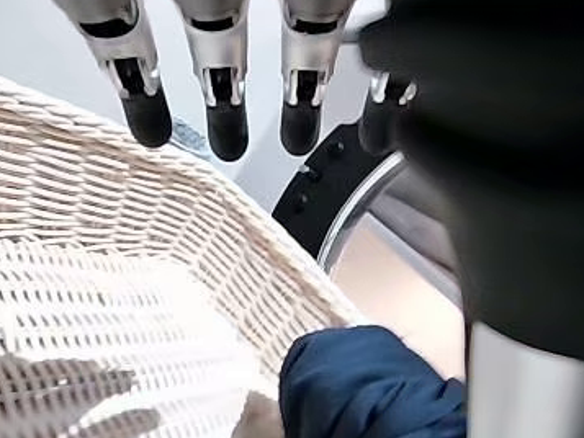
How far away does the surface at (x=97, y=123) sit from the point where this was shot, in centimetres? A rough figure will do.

Somewhere near 28 centimetres.

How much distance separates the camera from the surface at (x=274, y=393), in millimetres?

Looks like 274 millimetres.

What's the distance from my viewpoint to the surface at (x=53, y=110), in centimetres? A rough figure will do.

Depth: 26 centimetres.

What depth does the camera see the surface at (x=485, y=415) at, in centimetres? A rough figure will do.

Looks like 8 centimetres.

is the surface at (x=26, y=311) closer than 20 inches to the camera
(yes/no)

yes

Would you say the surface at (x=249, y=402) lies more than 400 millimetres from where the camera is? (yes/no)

no

